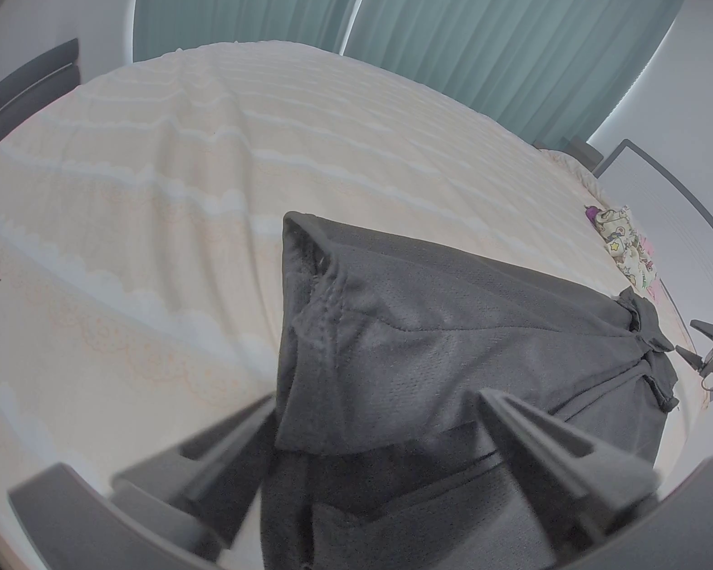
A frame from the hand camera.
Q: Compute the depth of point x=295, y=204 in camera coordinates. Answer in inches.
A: Approximately 5.6 in.
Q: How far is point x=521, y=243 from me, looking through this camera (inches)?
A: Approximately 8.3 in.
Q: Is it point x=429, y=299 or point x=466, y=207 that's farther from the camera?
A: Point x=466, y=207.
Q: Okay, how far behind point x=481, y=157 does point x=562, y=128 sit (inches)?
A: Approximately 28.8 in.
